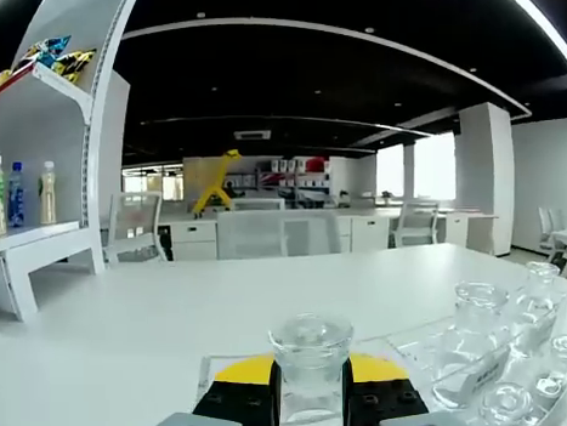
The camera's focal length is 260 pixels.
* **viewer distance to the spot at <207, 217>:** 2.3 m
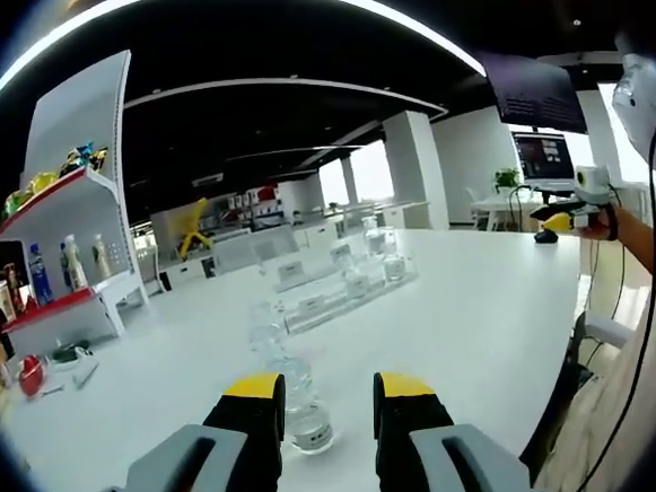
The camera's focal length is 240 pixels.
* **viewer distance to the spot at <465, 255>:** 0.6 m
